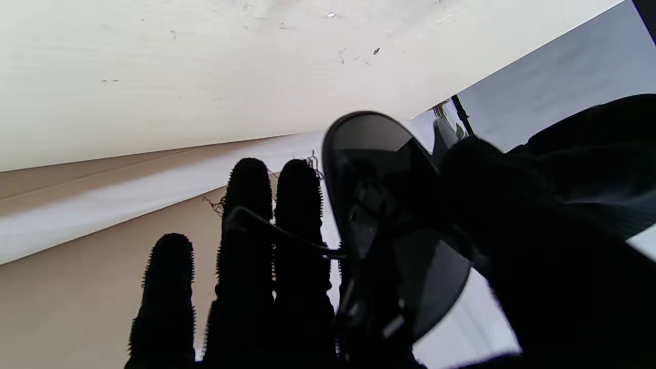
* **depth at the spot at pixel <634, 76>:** 0.81m
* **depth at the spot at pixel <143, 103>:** 0.30m
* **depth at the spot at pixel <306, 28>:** 0.28m
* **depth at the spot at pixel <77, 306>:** 0.32m
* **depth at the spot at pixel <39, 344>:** 0.29m
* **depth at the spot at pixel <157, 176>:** 0.42m
